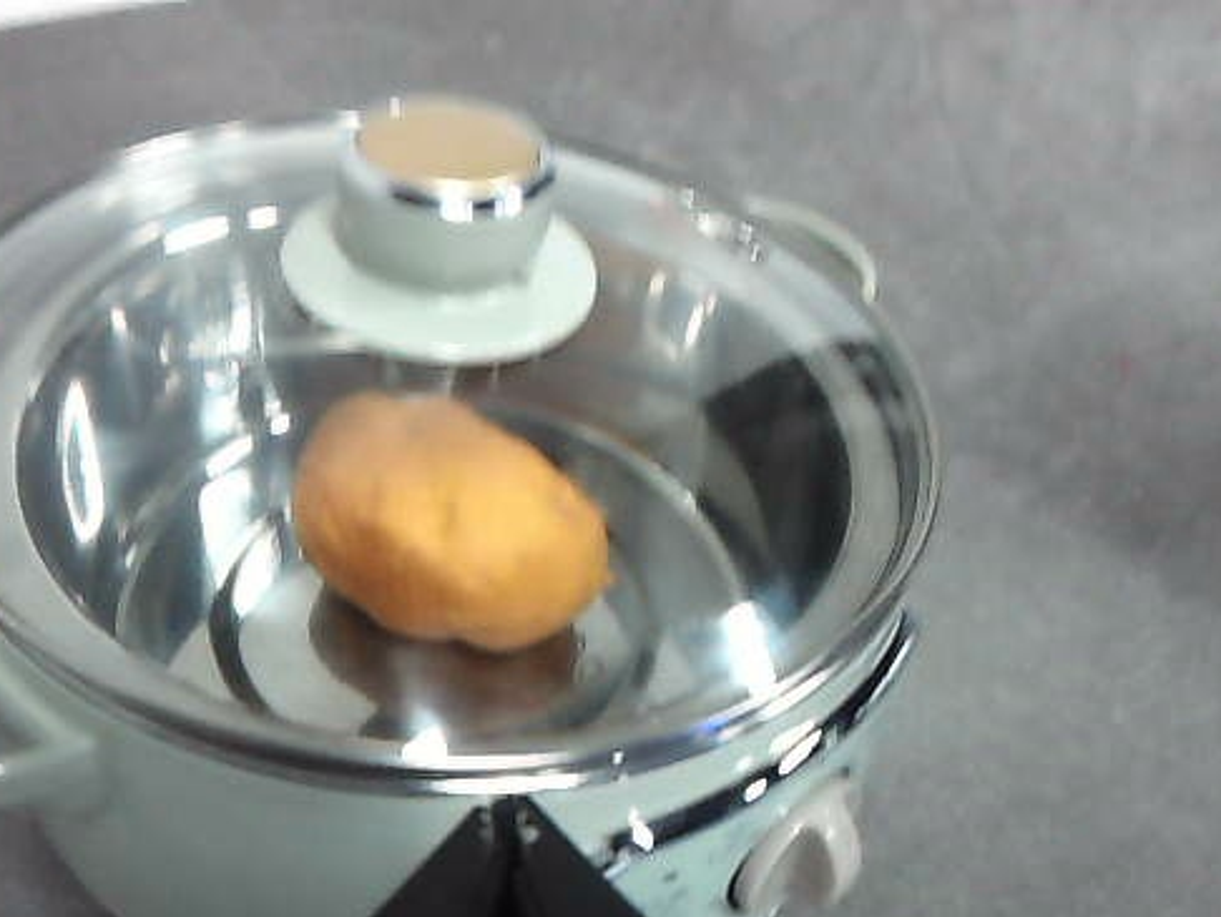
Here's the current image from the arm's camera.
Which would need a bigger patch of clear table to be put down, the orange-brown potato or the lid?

the lid

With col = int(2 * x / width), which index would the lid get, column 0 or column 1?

column 0

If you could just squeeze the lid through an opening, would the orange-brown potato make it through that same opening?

yes

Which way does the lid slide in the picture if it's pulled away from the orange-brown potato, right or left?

left

